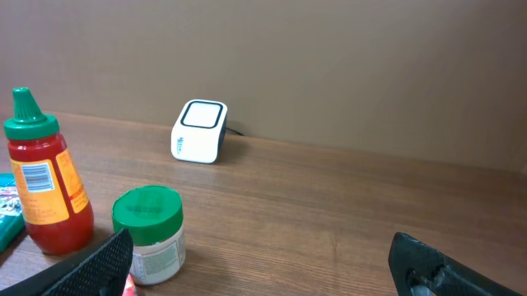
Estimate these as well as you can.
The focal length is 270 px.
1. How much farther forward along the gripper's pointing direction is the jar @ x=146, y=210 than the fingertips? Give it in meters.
0.133 meters
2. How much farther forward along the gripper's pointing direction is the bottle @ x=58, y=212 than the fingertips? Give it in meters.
0.147 meters
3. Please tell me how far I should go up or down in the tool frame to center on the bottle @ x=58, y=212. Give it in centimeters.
10.3 centimeters down
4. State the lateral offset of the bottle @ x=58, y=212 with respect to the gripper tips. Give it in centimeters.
21.0 centimeters to the left
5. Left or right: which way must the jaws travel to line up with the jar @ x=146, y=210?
left
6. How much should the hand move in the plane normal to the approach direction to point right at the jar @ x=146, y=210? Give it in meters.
0.110 meters to the left and 0.090 meters down
